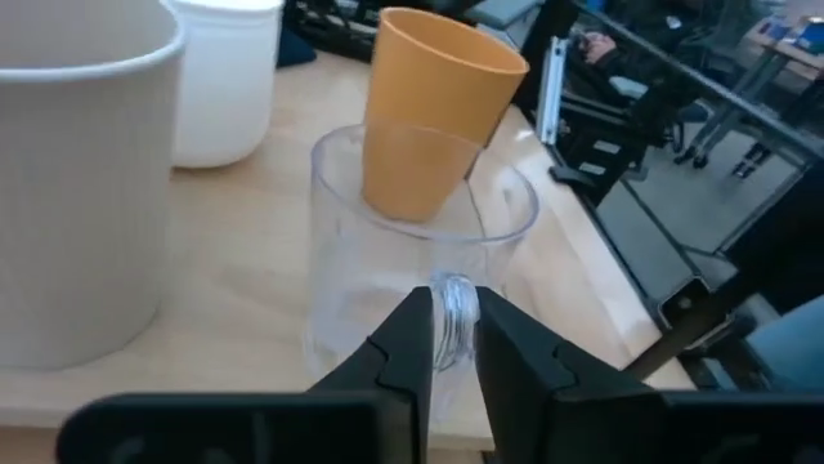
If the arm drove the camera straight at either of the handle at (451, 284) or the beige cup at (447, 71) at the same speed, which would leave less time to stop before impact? the handle
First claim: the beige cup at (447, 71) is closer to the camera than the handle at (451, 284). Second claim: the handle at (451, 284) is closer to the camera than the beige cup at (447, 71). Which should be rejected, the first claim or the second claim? the first claim
